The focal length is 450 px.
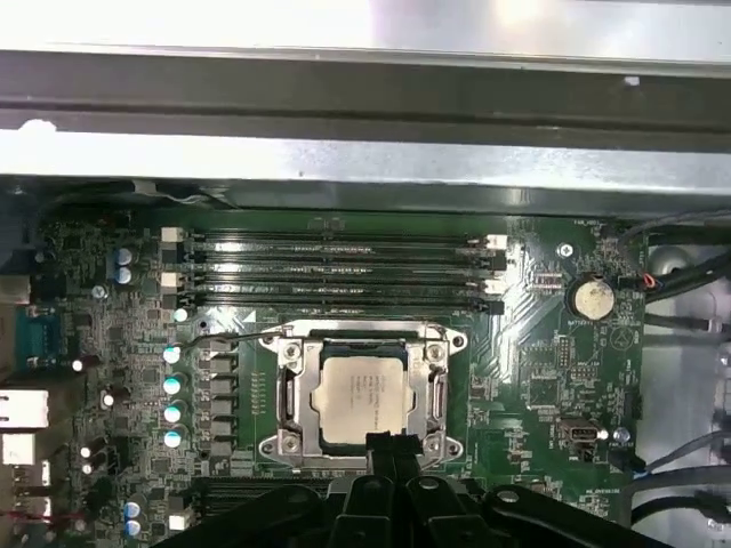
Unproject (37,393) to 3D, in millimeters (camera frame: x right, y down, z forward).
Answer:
(-143, 49, 194)

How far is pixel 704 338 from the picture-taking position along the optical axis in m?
0.247

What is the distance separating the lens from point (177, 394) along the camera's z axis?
8.85 inches

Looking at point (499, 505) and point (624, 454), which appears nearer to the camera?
point (499, 505)

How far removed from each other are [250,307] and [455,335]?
0.337ft

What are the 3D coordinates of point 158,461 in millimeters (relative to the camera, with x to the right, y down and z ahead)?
(-105, 92, 227)

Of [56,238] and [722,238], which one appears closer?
[56,238]

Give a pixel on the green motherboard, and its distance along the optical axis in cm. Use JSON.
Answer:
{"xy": [538, 364], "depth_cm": 23.1}

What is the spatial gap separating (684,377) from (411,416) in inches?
6.19

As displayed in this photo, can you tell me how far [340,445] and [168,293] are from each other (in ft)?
0.365

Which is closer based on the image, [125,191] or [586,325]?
[125,191]

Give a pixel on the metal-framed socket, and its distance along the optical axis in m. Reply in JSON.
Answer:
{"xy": [295, 395], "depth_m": 0.221}

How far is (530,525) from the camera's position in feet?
0.332

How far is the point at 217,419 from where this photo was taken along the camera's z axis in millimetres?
223

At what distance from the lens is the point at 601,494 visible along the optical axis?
0.236 meters

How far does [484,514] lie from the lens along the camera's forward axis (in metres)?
0.107

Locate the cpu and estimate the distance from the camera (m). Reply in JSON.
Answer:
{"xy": [360, 397], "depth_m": 0.220}

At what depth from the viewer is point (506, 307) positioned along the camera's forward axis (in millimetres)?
228

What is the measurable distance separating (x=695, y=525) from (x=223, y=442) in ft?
0.871

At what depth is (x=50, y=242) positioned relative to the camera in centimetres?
21.9
